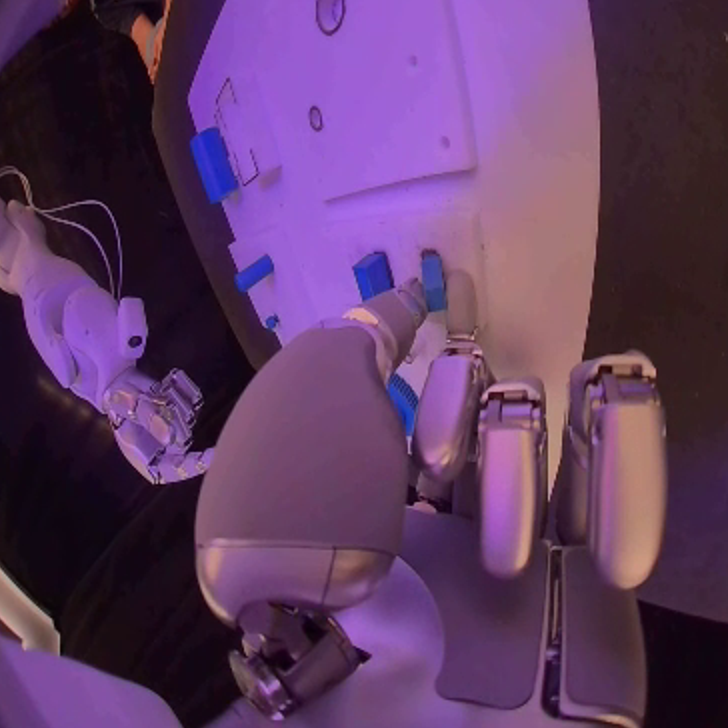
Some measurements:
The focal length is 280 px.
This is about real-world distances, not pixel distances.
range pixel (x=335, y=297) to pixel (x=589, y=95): 20.0cm
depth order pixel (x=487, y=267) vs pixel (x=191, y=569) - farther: pixel (x=191, y=569)
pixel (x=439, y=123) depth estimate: 9.1cm
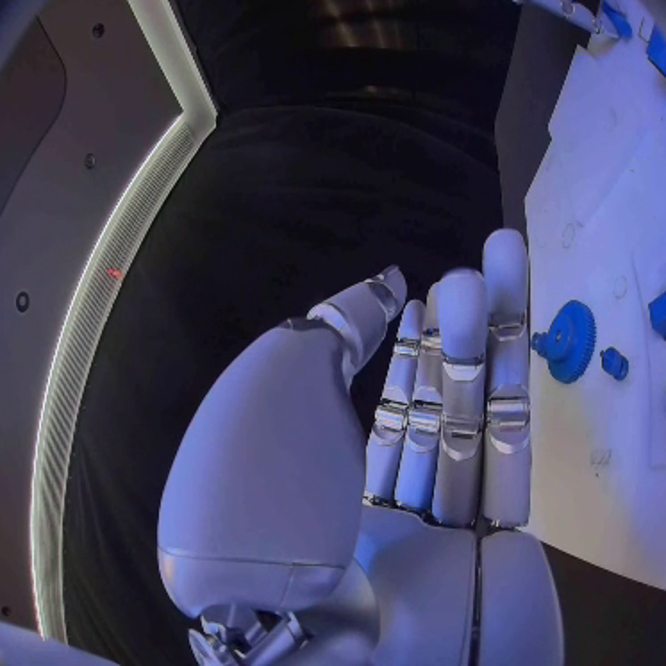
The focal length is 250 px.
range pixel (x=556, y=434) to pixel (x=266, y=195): 106.8cm
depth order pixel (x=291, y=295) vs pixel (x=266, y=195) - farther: pixel (x=266, y=195)
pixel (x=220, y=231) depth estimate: 96.7cm
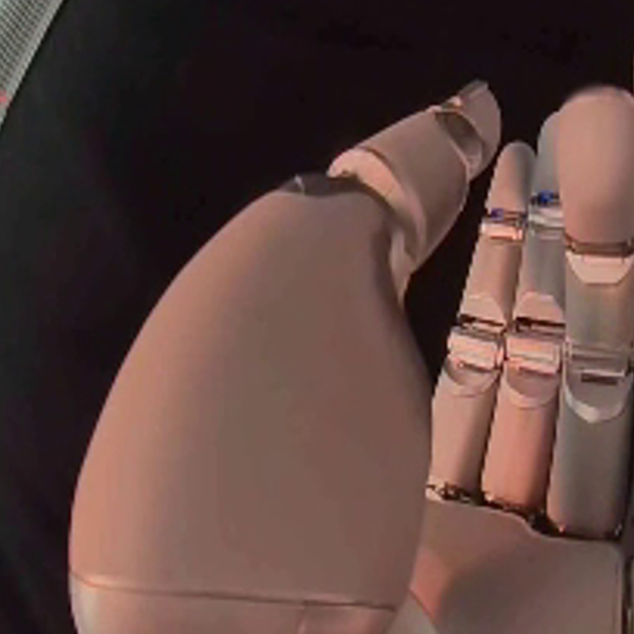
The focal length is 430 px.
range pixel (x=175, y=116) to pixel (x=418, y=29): 53.3cm
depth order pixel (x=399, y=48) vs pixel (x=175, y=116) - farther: pixel (x=175, y=116)
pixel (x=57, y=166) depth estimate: 102.0cm
